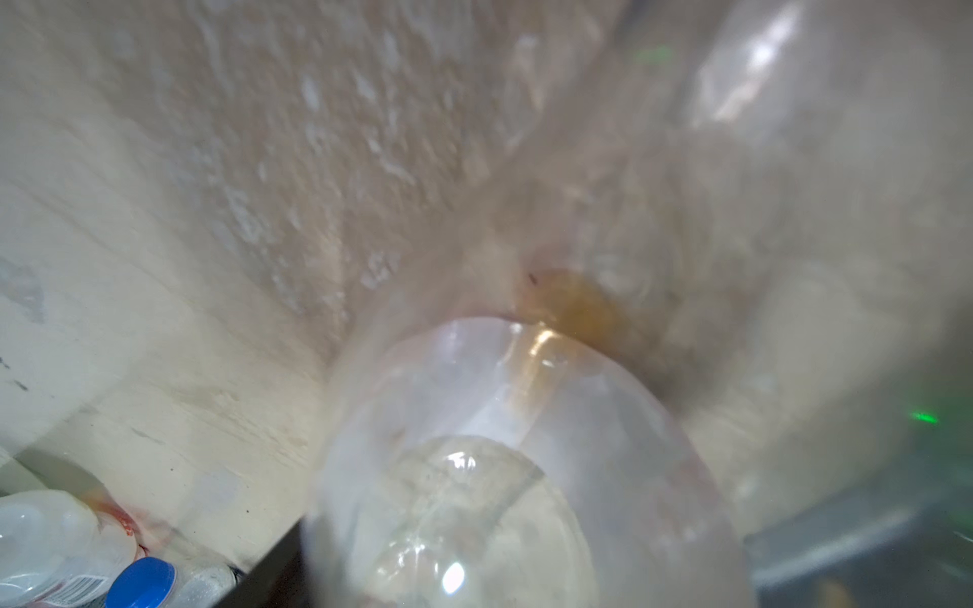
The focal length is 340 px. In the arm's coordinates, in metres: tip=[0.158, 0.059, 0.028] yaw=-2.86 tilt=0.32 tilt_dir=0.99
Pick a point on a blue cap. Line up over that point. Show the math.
Blue cap: at (143, 585)
Going straight down, the gripper lands at: (489, 441)
Error right in the picture ≈ -0.225 m
Error up in the picture ≈ -0.185 m
Picture right, in the arm's axes = (cos(yaw), sin(yaw)) = (cos(-2.86), sin(-2.86)) = (-0.961, -0.278)
Picture up, in the arm's axes = (-sin(yaw), cos(yaw)) = (0.278, -0.961)
Move = error right * picture right + error up * picture up = -0.225 * (-0.961, -0.278) + (-0.185) * (0.278, -0.961) = (0.165, 0.240) m
Target = tip + move = (0.158, 0.059) + (0.165, 0.240) = (0.323, 0.299) m
Length of the move = sqrt(0.165^2 + 0.240^2) = 0.291 m
Already lined up (within 0.02 m)? 0.291 >= 0.02, so no
